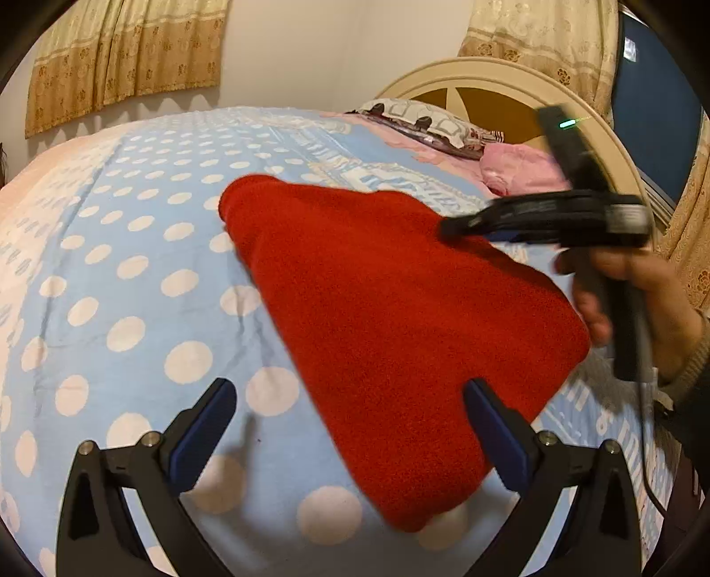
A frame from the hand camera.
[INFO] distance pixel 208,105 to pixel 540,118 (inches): 80.3
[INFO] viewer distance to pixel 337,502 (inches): 4.2
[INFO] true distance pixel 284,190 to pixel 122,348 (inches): 6.8
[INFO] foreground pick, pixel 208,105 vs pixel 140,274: pixel 140,274
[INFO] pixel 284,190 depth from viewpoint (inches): 8.2
